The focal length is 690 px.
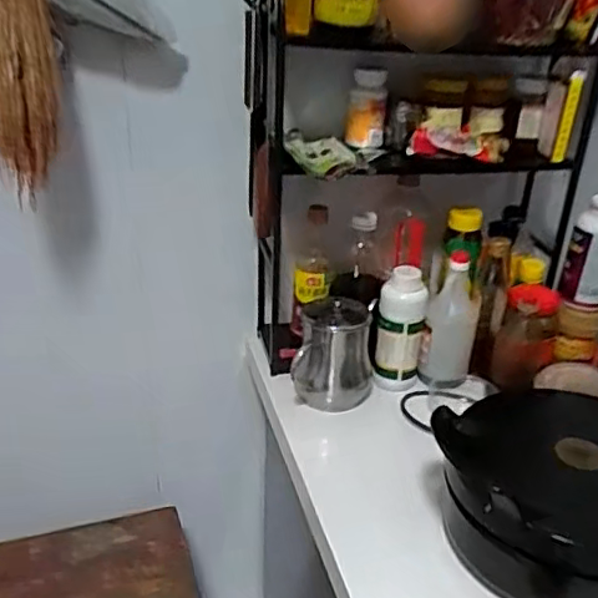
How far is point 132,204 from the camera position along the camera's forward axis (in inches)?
47.06

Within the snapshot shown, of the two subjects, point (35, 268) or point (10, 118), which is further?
point (35, 268)

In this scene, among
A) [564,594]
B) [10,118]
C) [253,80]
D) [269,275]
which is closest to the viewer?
[564,594]

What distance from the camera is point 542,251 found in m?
1.19

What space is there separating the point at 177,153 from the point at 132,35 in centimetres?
21.9

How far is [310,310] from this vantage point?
1061 millimetres

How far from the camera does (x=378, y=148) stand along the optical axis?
1.10 meters

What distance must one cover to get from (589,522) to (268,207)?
63.0cm

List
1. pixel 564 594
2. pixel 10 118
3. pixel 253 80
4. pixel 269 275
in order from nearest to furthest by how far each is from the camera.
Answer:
pixel 564 594 → pixel 10 118 → pixel 253 80 → pixel 269 275

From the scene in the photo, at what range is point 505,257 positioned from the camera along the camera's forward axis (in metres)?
1.09

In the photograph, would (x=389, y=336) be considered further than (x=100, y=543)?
No

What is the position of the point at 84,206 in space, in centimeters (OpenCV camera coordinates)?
(-35.7, -15.2, 119.1)

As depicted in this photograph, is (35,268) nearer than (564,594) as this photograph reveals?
No

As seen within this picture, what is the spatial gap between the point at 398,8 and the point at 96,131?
0.49 m

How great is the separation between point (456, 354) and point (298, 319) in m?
0.28

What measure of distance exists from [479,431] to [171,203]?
0.67 metres

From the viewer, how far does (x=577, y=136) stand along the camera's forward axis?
3.658ft

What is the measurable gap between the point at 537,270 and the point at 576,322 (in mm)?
110

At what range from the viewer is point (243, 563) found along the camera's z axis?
1554 mm

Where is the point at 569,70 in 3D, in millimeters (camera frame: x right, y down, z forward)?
(406, -341, 1048)

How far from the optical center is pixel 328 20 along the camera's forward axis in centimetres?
93.9

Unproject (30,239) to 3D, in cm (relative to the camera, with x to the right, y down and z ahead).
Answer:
(-46.3, -10.0, 123.8)

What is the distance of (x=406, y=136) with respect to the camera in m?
1.08
